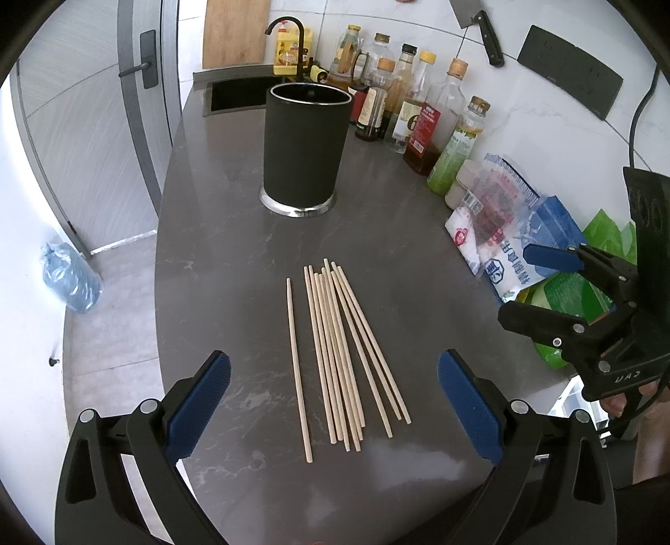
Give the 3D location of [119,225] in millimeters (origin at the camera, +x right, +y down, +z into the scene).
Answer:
(-1301, -329, 1117)

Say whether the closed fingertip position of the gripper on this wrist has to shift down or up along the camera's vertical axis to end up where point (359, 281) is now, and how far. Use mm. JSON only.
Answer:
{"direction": "up", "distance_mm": 33}

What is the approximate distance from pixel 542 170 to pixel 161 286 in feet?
1.841

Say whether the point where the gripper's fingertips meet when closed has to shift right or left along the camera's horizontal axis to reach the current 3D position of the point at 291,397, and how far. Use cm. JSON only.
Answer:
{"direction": "left", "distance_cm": 4.2}

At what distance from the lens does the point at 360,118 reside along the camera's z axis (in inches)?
19.34

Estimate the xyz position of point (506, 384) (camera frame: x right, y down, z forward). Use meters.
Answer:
(0.221, 0.134, 0.264)

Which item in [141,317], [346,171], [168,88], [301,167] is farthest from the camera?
[141,317]

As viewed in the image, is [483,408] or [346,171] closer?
[483,408]

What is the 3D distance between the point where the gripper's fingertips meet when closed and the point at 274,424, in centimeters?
13.5

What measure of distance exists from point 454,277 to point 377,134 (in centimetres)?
37.9

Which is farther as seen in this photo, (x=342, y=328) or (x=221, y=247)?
(x=221, y=247)

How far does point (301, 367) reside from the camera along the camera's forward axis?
242 mm

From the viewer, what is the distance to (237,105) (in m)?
0.834

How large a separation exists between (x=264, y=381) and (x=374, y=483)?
0.147 m

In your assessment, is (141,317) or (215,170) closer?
(215,170)

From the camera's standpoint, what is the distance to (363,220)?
1.214ft

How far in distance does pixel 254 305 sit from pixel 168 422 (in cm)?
21.4

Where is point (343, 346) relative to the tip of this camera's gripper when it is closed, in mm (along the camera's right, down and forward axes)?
(7, 32, 128)

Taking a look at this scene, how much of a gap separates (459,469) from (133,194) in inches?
64.21

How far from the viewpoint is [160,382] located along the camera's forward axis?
0.916 m

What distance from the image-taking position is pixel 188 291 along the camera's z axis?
0.261 metres

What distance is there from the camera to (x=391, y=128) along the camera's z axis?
0.486 metres

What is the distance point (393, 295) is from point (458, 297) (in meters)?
0.099

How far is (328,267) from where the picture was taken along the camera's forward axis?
310mm

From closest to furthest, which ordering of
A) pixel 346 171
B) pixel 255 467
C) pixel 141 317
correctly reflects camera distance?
pixel 255 467
pixel 346 171
pixel 141 317

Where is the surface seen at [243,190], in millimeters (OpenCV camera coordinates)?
(-144, -139, 365)

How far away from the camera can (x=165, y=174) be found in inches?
40.87
